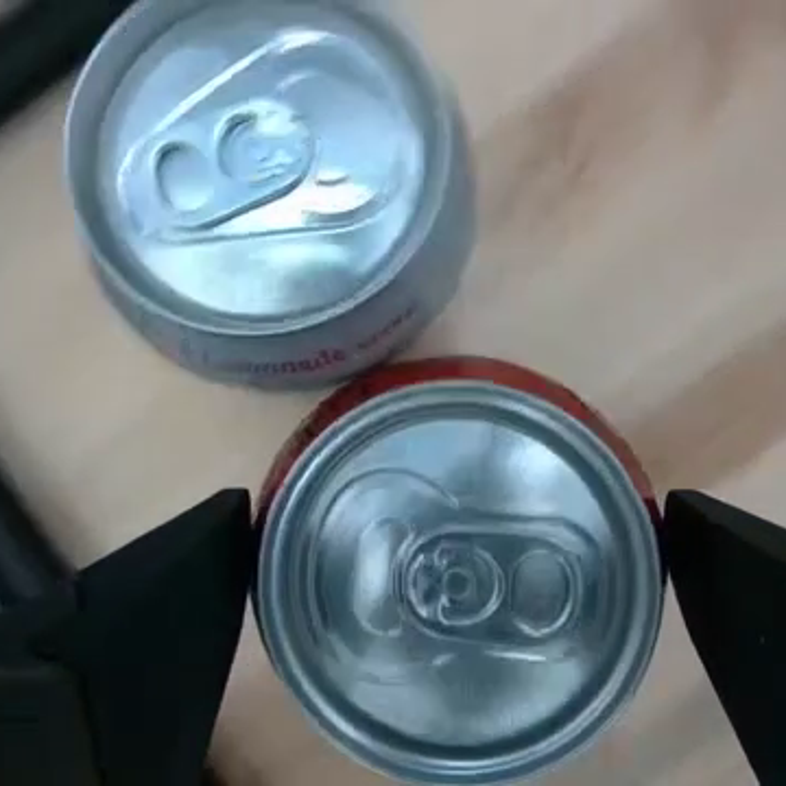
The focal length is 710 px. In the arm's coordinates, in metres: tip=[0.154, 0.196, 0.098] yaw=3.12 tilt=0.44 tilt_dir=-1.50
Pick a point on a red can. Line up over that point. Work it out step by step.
Red can: pixel (459, 573)
Spot straight below the gripper: (460, 525)
Error right in the image ~ -0.001 m
Error up in the image ~ -0.005 m
Image right, in the arm's axes = (cos(yaw), sin(yaw)) = (cos(3.12), sin(3.12)) = (-1.000, 0.022)
Image up, in the arm's axes = (-sin(yaw), cos(yaw)) = (-0.022, -1.000)
Move = error right * image right + error up * image up = -0.001 * (-1.000, 0.022) + (-0.005) * (-0.022, -1.000) = (0.001, 0.005) m
New position = tip + move = (0.154, 0.196) + (0.001, 0.005) = (0.155, 0.201) m
Length of the move = sqrt(0.001**2 + 0.005**2) = 0.005 m
Already lined up (within 0.02 m)? 0.005 < 0.02, so yes
